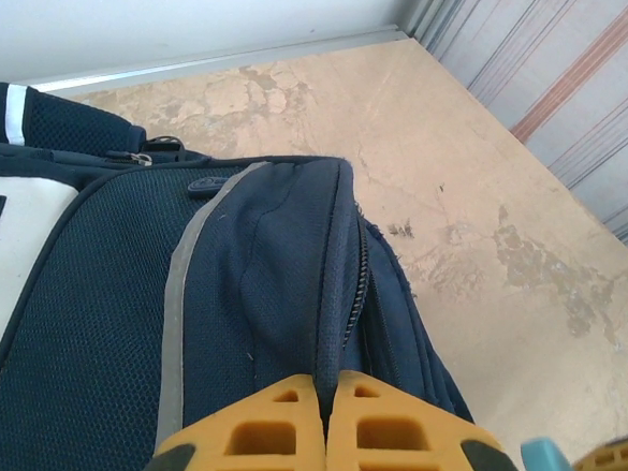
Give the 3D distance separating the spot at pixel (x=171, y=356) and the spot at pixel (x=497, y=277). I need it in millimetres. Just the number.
398

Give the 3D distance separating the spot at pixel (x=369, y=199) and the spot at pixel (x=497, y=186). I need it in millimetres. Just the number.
203

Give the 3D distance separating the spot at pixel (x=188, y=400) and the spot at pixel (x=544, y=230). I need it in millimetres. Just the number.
519

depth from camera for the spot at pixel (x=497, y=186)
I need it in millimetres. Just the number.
539

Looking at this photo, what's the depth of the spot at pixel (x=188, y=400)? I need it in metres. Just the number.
0.125

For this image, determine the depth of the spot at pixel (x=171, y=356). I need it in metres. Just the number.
0.131

